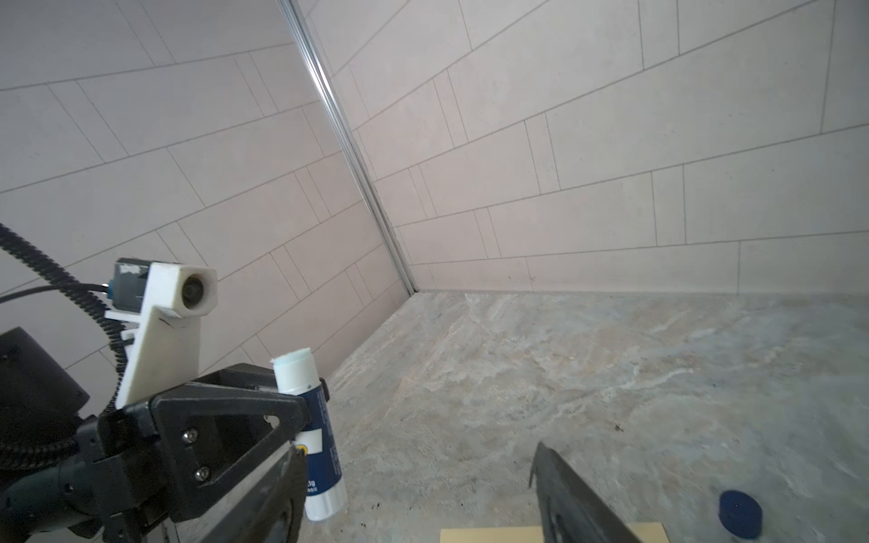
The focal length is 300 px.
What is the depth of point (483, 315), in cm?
69.3
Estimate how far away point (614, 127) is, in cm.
47.7
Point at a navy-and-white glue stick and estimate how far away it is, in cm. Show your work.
Pixel: (297, 378)
Edges: (292, 352), (329, 516)
Size in pixels = √((329 - 292)² + (516 - 352)²) = 168 px
Physical size ≈ 9.5 cm
Distance from the camera = focal length · physical size / size in pixels = 300 · 9.5 / 168 = 17.0 cm
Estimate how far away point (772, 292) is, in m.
0.45
